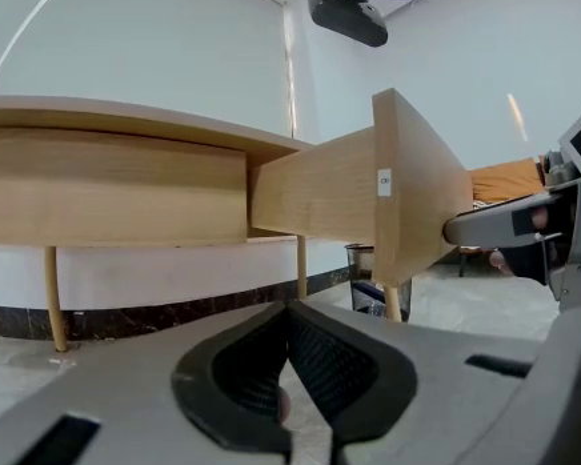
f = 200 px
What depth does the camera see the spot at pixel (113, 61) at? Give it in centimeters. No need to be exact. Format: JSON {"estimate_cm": 52}
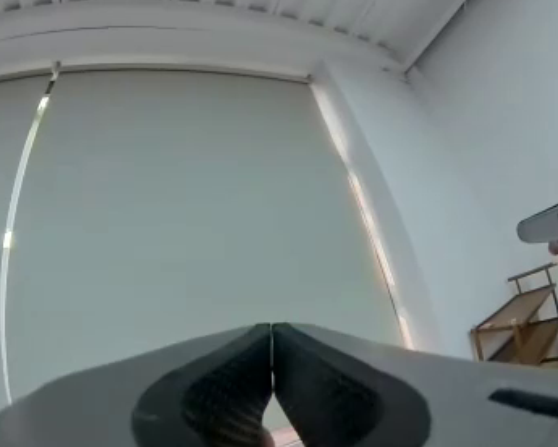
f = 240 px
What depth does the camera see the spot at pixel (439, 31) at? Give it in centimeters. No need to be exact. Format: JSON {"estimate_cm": 154}
